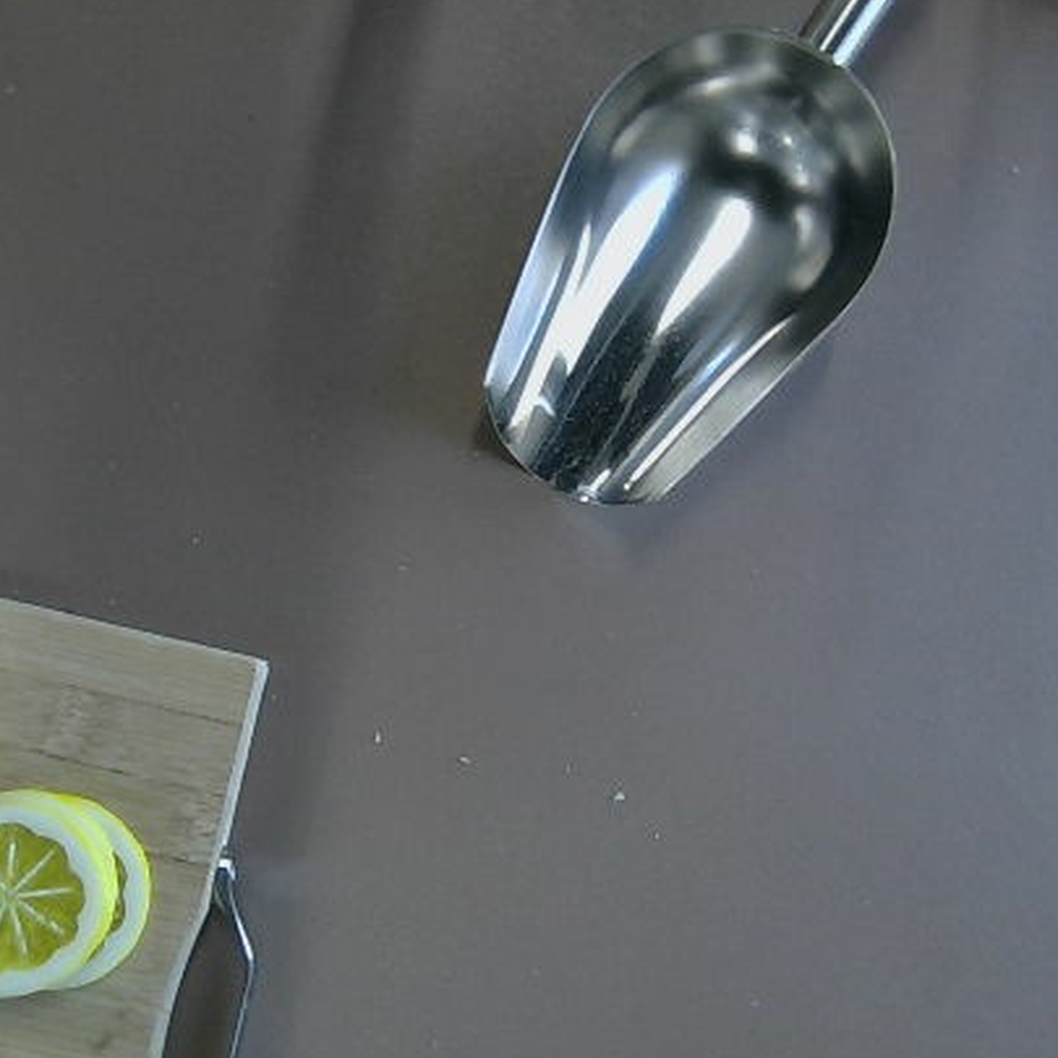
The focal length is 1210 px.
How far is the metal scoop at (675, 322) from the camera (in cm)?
35.3
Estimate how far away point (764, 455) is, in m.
0.399
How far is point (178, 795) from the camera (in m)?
0.373
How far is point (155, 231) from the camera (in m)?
0.393
